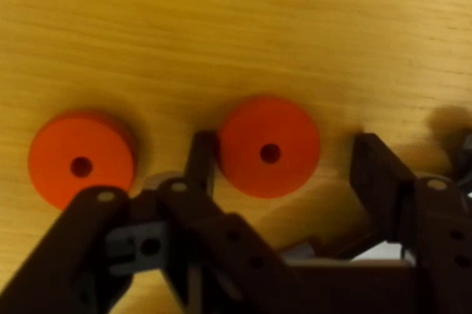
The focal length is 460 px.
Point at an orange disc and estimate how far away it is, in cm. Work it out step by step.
Location: (268, 133)
Edge pixels: (269, 96), (269, 198)
Apparent span = 198 - 96 = 102 px
Real span ≈ 3.5 cm
Distance from the camera = focal length * real span / apparent span = 460 * 3.5 / 102 = 15.8 cm
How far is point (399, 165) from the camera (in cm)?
14.0
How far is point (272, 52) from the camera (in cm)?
15.9
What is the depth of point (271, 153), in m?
0.16
